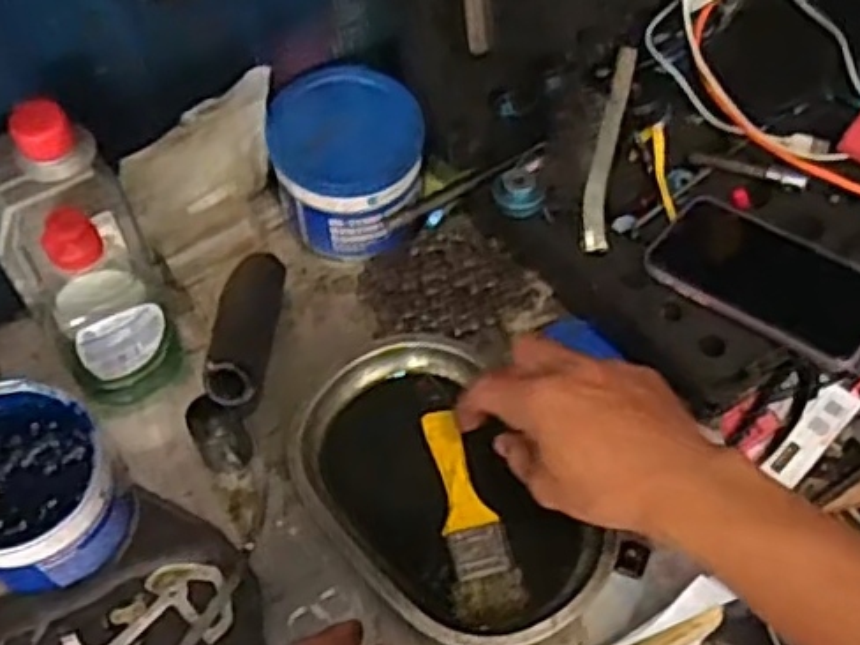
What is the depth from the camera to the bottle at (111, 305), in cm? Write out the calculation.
Opposite edges: (54, 209), (147, 397)
True size across the line of sight ≈ 12.8 cm
Size in pixels = √((147 − 54)² + (397 − 209)²) = 210 px
Focal length ≈ 990 px
Distance from the camera = focal length × true size / size in pixels = 990 × 12.8 / 210 = 60.3 cm
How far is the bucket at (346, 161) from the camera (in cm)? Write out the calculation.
Opposite edges: (345, 63), (345, 261)
True size across the line of sight ≈ 13.9 cm
Size in pixels = 261 − 63 = 198 px
Distance from the camera = focal length × true size / size in pixels = 990 × 13.9 / 198 = 69.5 cm
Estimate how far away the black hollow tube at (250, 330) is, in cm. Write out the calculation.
Opposite edges: (263, 251), (225, 408)
True size across the line of sight ≈ 10.6 cm
Size in pixels = √((263 − 225)² + (408 − 251)²) = 162 px
Distance from the camera = focal length × true size / size in pixels = 990 × 10.6 / 162 = 64.8 cm
